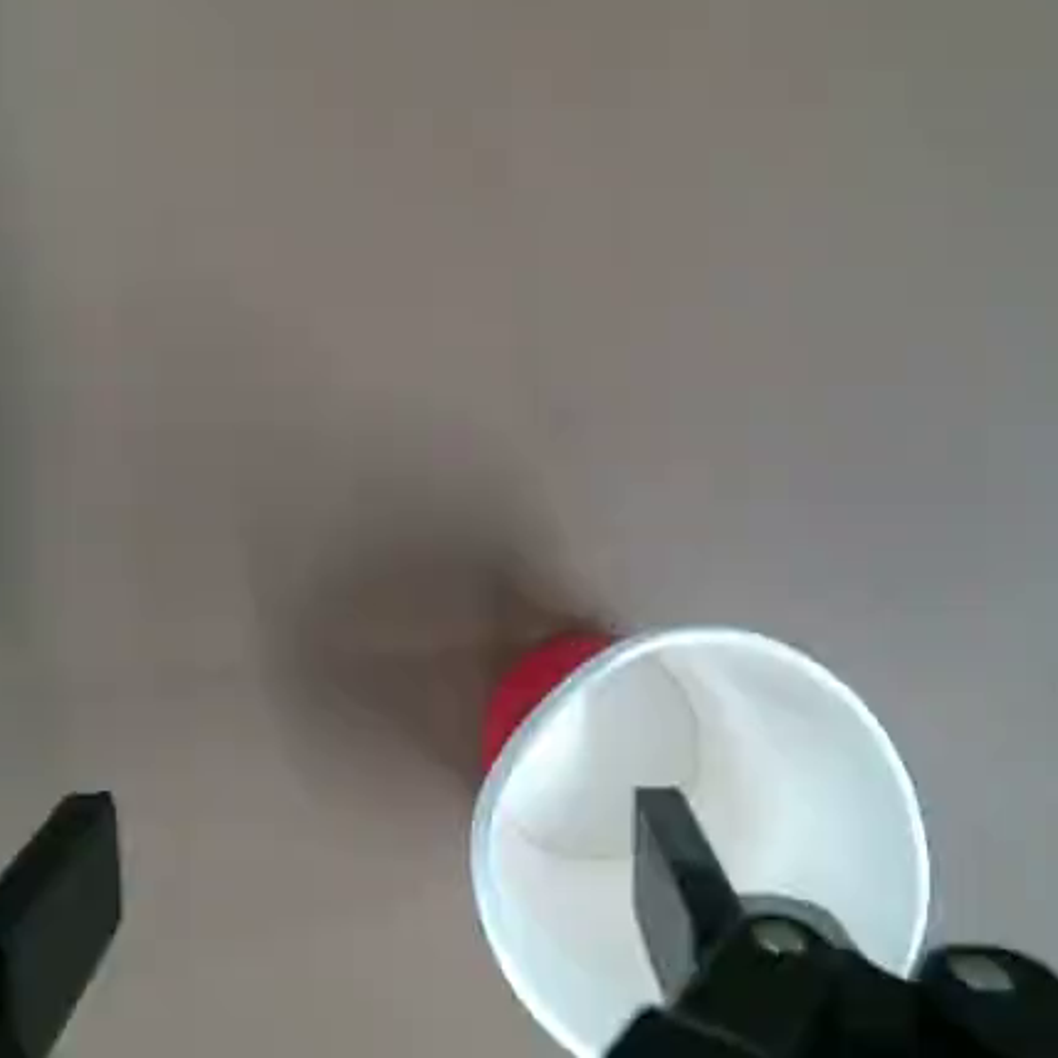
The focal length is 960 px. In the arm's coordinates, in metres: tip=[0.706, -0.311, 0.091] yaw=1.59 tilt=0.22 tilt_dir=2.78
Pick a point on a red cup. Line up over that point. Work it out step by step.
Red cup: pixel (804, 779)
Spot straight below the gripper: (376, 723)
Offset right in the image ≈ 0.085 m
Offset up in the image ≈ -0.006 m
Image right, in the arm's axes = (cos(yaw), sin(yaw)) = (cos(1.59), sin(1.59)) = (-0.019, 1.000)
Image up, in the arm's axes = (-sin(yaw), cos(yaw)) = (-1.000, -0.019)
Move = offset right * image right + offset up * image up = 0.085 * (-0.019, 1.000) + (-0.006) * (-1.000, -0.019) = (0.004, 0.085) m
New position = tip + move = (0.706, -0.311) + (0.004, 0.085) = (0.710, -0.226) m
Distance to move = sqrt(0.004^2 + 0.085^2) = 0.085 m
Lined up before the move (within 0.02 m)? 0.085 >= 0.02, so no
